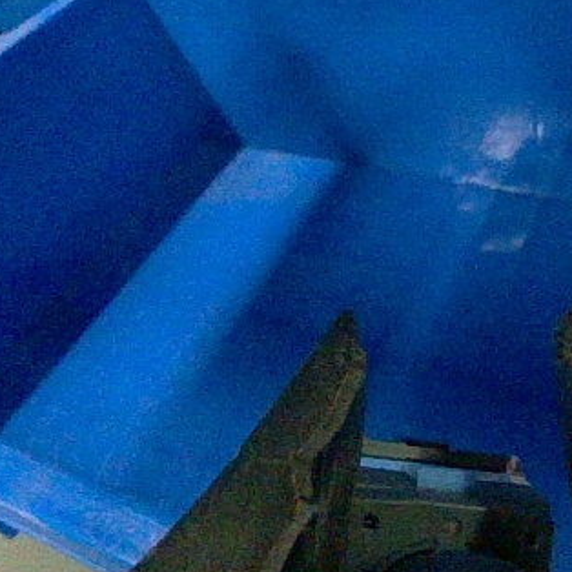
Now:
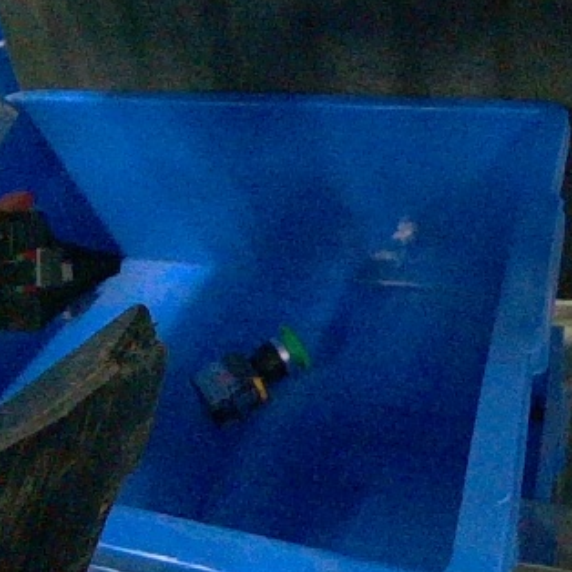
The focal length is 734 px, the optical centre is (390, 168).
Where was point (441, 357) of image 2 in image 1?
out of view
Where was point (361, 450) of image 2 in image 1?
[513, 398]
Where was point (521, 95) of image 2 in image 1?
out of view
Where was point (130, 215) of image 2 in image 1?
[248, 101]
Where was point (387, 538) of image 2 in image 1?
hidden
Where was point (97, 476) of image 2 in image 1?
on the gripper
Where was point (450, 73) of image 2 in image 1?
out of view
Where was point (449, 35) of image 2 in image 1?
out of view
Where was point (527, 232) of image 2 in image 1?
out of view
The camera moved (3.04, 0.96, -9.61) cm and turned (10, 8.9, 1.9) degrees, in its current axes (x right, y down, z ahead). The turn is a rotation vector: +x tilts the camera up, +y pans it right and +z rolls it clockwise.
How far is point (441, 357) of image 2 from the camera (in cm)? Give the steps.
Match in image 1: out of view, so can't triangulate
Depth ≈ 52.8 cm
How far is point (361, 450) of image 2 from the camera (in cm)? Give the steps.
Match in image 1: (513, 398)
Lens distortion: small
Without the rotation = (513, 398) rotated by (-10, -8.9, -1.9) degrees = (412, 541)
Parallax in y = 541 - 450 = 91 px
Pixels from centre = 541 - 168 = 373 px
Depth = (focal length × move down - pixels from centre × move ahead) / parallax = (734 × 0.96 - 373 × (-9.61)) / 91 = (704.64 - (-3584.53)) / 91 = 4289.17 / 91 = 47.1 cm
